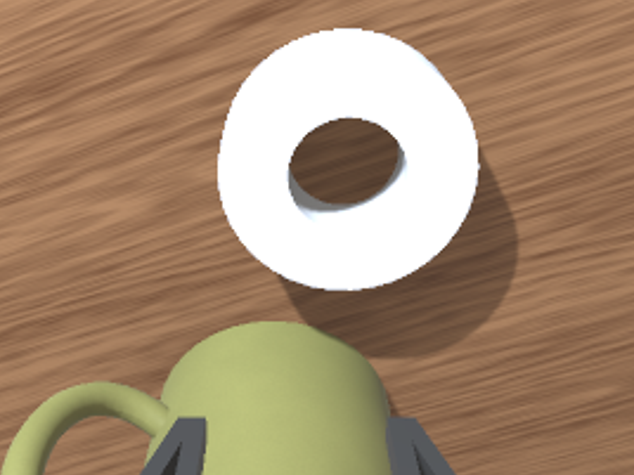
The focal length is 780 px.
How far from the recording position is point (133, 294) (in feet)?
0.798

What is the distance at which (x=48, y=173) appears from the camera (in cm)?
22.6

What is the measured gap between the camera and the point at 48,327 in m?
0.247

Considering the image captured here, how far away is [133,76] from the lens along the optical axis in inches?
8.47

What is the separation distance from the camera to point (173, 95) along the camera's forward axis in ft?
0.714

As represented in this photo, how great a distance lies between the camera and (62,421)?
7.97 inches

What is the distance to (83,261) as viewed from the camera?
23.8cm

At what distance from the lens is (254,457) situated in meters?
0.190

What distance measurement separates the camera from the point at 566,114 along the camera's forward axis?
224mm
